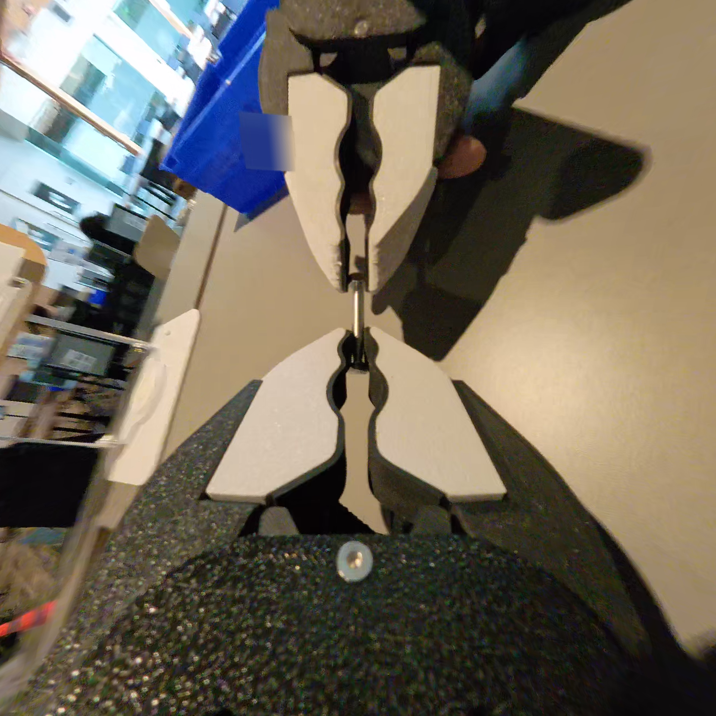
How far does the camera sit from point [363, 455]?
The range from the camera to point [363, 455] is 17.9 cm.

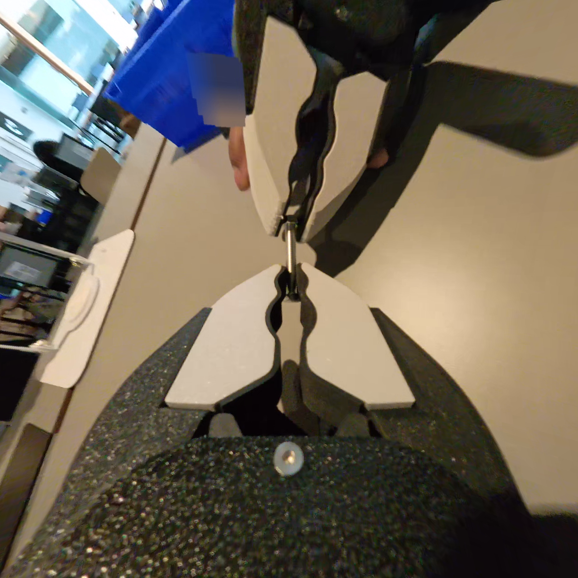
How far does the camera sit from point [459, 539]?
The range from the camera to point [459, 539] is 4.0 cm.

